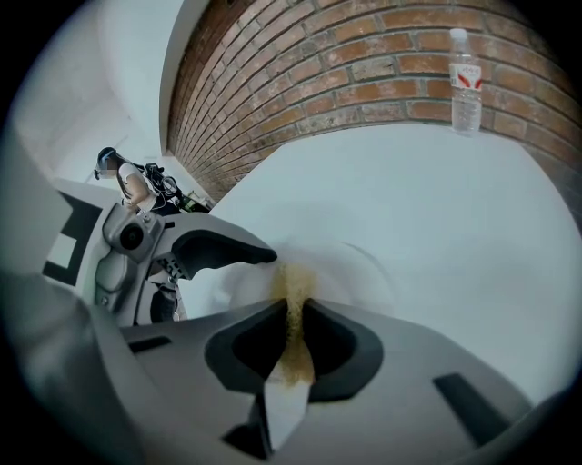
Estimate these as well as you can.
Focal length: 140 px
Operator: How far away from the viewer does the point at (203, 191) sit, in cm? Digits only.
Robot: 199.2
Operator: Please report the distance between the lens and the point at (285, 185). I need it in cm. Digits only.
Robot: 26.9
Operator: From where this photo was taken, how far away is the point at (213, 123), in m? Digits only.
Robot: 0.623
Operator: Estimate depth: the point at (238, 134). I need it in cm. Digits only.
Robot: 62.2
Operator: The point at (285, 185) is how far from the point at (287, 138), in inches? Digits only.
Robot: 15.1
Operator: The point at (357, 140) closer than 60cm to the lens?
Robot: yep
